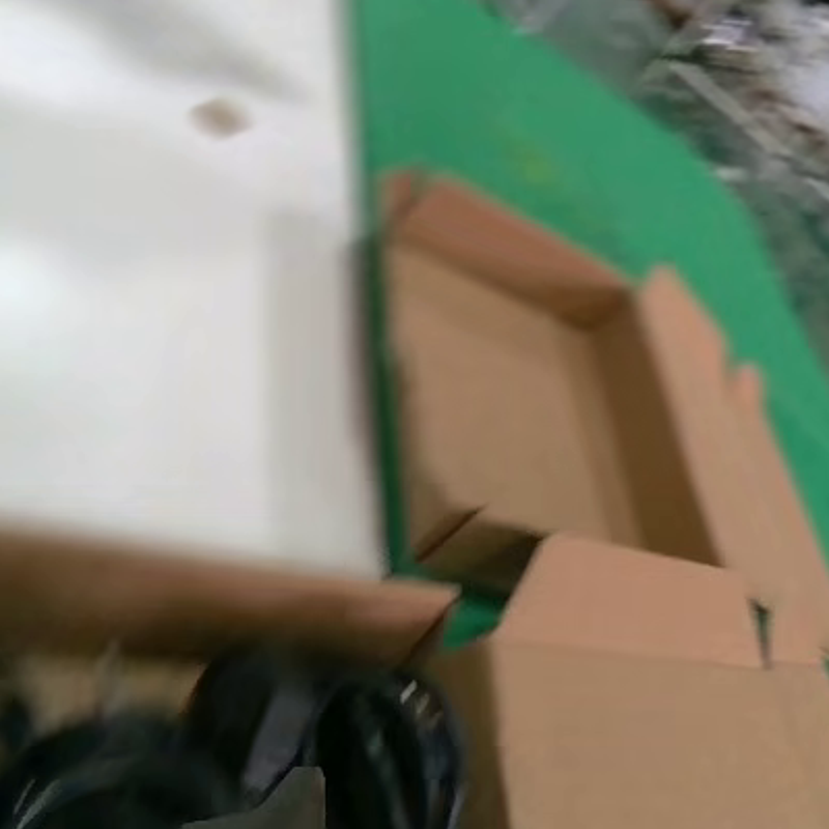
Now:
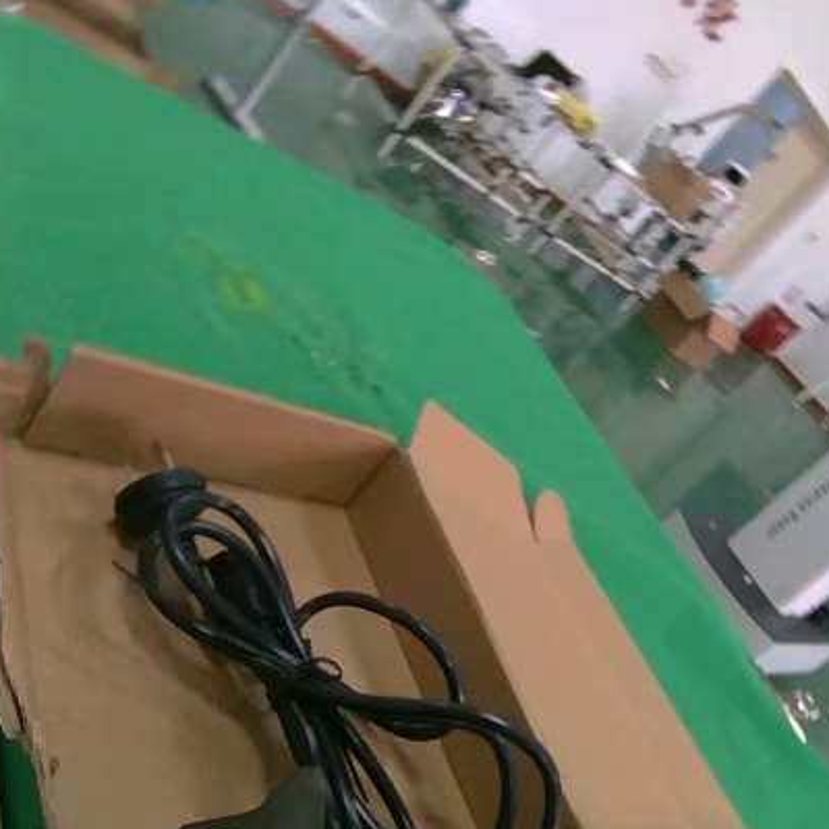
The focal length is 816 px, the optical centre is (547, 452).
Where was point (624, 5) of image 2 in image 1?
out of view
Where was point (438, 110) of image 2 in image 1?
[707, 37]
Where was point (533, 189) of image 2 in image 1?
[795, 126]
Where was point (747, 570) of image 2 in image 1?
out of view
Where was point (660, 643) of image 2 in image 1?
[822, 504]
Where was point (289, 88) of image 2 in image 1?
[571, 9]
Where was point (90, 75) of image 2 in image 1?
out of view
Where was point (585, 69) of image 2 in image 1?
out of view
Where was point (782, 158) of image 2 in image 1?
out of view
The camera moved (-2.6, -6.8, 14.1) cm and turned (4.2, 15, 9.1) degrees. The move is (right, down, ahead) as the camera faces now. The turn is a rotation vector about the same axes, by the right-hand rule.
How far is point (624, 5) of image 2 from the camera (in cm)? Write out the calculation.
In image 1: out of view, so can't triangulate
Depth: about 508.1 cm
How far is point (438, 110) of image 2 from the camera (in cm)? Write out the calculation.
In image 1: (707, 37)
Lens distortion: small
With the camera's turn undone = (707, 37) rotated by (-4.2, -15, -9.1) degrees = (430, 110)
Disparity in x = 430 - 438 = -8 px, too small to triangulate
Depth: about 460.5 cm
